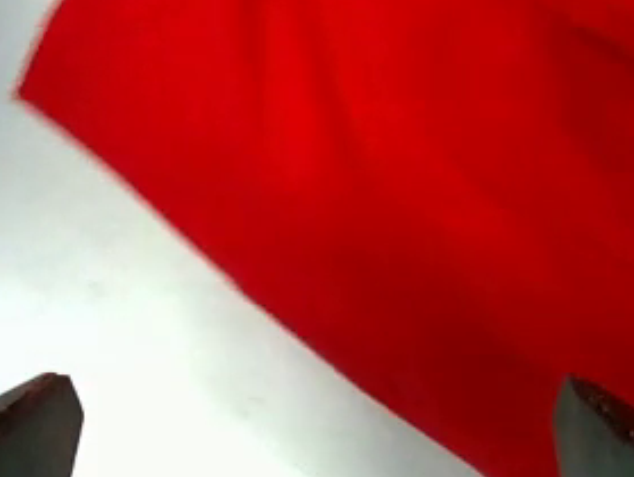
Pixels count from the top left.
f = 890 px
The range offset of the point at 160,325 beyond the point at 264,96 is 2.0 in.
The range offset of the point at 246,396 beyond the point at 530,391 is 2.1 in.
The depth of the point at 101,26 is 9.1 in.
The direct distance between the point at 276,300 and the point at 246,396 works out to 1.8 in.
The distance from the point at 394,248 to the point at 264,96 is 1.9 in.
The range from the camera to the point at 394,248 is 8.6 in.
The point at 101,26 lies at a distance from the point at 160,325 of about 3.5 in.
